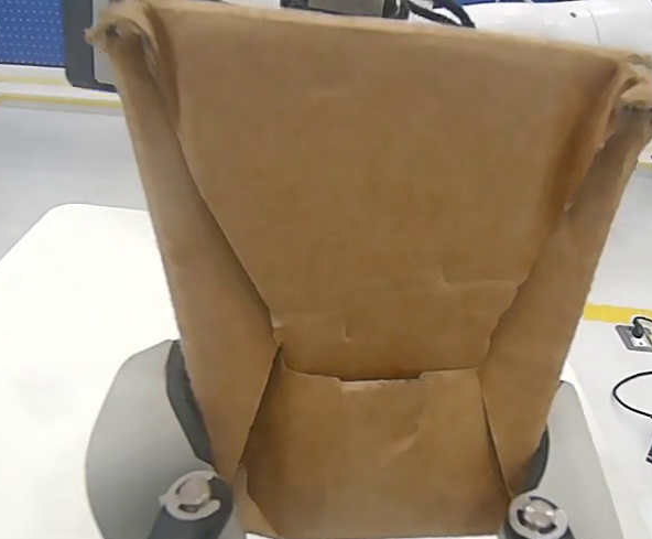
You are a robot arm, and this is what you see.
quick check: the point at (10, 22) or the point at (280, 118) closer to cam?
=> The point at (280, 118) is the nearer one.
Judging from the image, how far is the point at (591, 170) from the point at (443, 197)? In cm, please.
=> I'd say 2.3cm.
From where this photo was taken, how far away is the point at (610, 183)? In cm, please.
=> I'd estimate 8.0cm.
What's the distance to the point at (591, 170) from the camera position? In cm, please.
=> I'd estimate 8.1cm.
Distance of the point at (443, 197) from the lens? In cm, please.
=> Estimated at 8.3cm.
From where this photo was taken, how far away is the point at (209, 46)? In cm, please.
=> It's 7.8cm away.
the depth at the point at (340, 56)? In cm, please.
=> About 7.7cm.
